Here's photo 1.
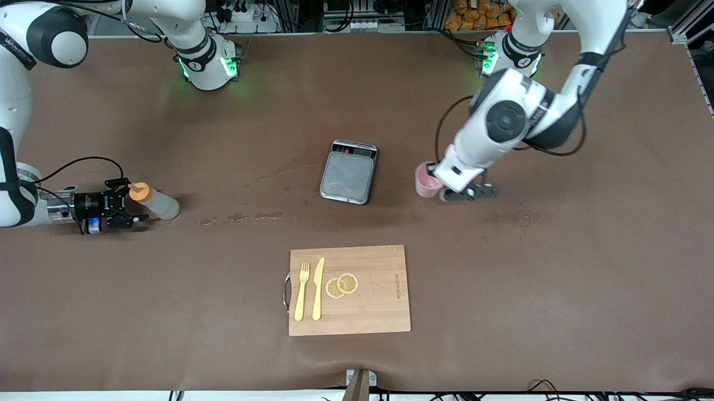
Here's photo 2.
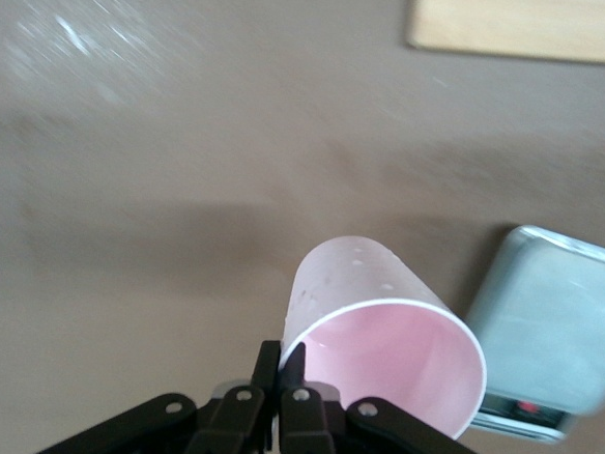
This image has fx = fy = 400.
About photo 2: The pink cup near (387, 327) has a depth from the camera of 214 millimetres.
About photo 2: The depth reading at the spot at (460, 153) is 326 millimetres.
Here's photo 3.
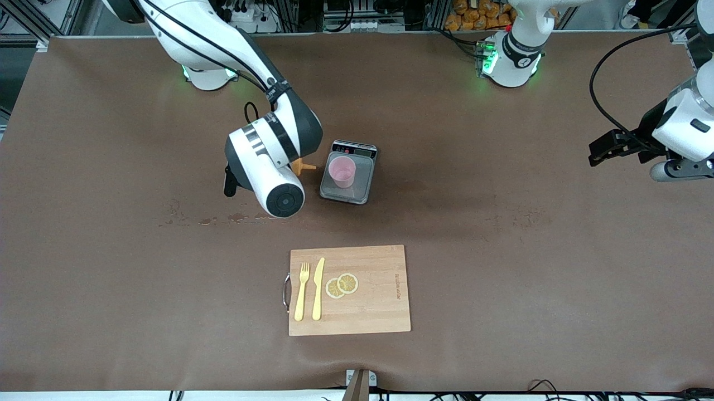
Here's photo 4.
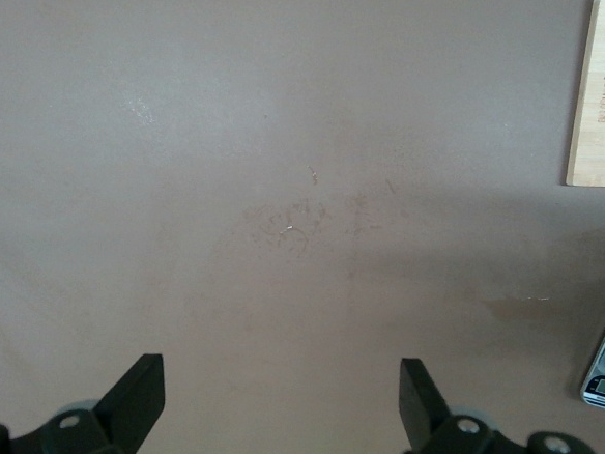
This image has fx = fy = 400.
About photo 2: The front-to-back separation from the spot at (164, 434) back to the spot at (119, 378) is 277 millimetres.
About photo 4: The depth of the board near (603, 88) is 521 millimetres.
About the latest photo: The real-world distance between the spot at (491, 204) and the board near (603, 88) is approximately 204 millimetres.
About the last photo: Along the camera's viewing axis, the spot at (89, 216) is 594 millimetres out.
